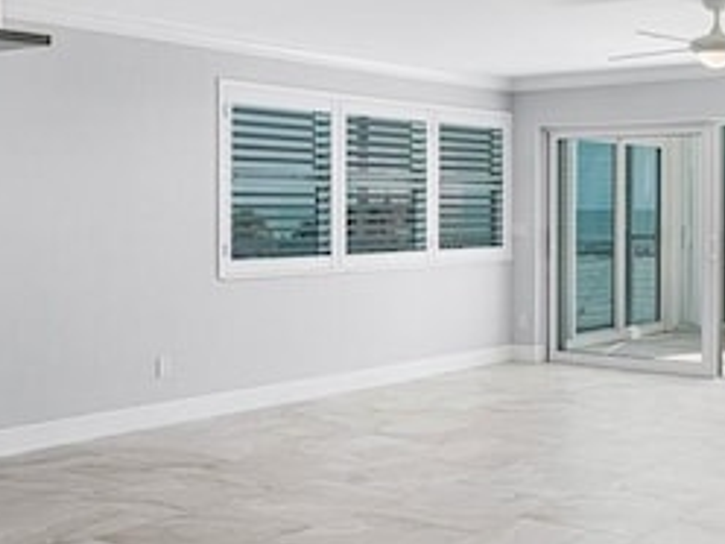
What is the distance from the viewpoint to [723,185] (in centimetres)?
839

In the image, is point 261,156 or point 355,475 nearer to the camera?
point 355,475

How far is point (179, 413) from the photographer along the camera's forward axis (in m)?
7.25

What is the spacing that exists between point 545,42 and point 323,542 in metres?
3.87

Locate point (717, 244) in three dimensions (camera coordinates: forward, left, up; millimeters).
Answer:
(8315, -2721, 206)

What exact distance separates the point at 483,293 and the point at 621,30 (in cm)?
318

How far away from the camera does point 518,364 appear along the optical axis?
9316mm

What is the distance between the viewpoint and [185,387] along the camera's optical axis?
7.28m

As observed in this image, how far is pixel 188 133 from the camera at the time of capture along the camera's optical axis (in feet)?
23.7

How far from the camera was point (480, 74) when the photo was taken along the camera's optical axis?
29.6 feet

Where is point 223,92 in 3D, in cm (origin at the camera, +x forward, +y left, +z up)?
(739, 85, 115)

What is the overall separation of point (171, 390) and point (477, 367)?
112 inches

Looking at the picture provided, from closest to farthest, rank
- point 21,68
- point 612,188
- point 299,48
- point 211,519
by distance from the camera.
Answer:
1. point 211,519
2. point 21,68
3. point 299,48
4. point 612,188

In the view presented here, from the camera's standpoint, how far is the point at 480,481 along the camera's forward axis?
544 cm

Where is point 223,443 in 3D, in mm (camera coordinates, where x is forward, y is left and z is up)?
(6564, 737, -944)

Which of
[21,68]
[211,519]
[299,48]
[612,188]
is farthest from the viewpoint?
[612,188]

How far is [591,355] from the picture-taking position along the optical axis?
922cm

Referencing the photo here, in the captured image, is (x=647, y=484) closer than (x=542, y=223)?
Yes

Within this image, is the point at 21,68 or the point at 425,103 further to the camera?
the point at 425,103

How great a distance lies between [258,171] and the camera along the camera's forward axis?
25.2 feet

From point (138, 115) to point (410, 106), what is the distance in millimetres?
2349

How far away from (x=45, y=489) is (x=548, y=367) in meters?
4.58

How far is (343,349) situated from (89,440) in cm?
200
